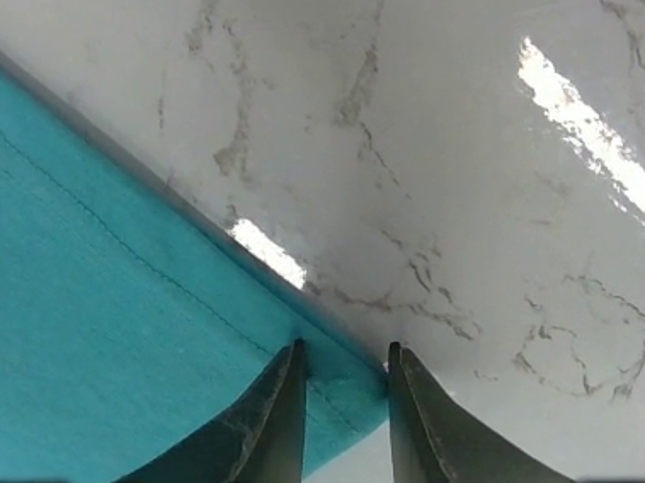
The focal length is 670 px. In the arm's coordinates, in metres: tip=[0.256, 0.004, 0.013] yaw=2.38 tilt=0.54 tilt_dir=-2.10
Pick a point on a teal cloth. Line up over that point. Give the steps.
Teal cloth: at (26, 320)
Going straight down, the gripper lands at: (348, 355)
Gap right in the picture ≈ -0.078 m
Gap up in the picture ≈ 0.005 m
Picture right, in the arm's axes = (cos(yaw), sin(yaw)) = (cos(2.38), sin(2.38)) = (-0.724, 0.690)
Picture up, in the arm's axes = (-sin(yaw), cos(yaw)) = (-0.690, -0.724)
Move = gap right * picture right + gap up * picture up = -0.078 * (-0.724, 0.690) + 0.005 * (-0.690, -0.724) = (0.053, -0.057) m
New position = tip + move = (0.256, 0.004) + (0.053, -0.057) = (0.309, -0.053) m
Distance to move = sqrt(0.053^2 + (-0.057)^2) = 0.078 m
Lined up before moving (within 0.02 m)? 0.078 >= 0.02, so no
